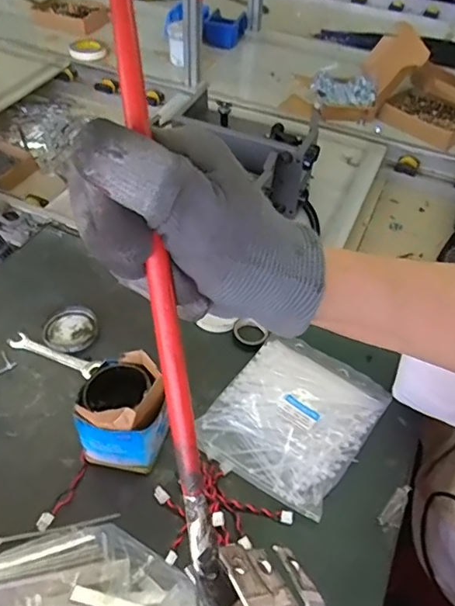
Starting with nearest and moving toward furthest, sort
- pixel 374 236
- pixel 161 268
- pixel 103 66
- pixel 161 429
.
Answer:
pixel 161 268 < pixel 161 429 < pixel 374 236 < pixel 103 66

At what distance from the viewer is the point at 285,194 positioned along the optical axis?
104.2 cm

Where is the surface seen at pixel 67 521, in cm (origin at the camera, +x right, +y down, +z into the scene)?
(-20.1, 27.3, 65.2)

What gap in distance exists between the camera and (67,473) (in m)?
0.69

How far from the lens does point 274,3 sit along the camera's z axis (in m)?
2.26

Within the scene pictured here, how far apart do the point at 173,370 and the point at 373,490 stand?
56.7 centimetres

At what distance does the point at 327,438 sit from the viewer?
2.368 feet

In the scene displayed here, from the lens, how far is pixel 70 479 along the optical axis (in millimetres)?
688

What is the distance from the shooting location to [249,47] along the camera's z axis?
178.4 centimetres

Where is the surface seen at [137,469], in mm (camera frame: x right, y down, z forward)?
(-119, 219, 685)

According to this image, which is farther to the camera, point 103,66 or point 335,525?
point 103,66

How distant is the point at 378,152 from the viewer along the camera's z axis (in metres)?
1.32

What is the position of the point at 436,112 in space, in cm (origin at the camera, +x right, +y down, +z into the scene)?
(57.0, -52.0, 140.5)

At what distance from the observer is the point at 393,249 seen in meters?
1.17

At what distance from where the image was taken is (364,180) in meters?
1.22

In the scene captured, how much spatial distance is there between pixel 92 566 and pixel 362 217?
94.9cm

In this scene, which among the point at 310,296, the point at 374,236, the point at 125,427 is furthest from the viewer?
the point at 374,236

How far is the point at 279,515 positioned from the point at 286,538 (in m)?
0.03

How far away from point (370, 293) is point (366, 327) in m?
0.02

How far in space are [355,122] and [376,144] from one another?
0.299 ft

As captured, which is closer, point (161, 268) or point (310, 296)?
point (161, 268)

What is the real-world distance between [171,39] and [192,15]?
7.61 inches

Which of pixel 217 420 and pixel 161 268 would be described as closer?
pixel 161 268
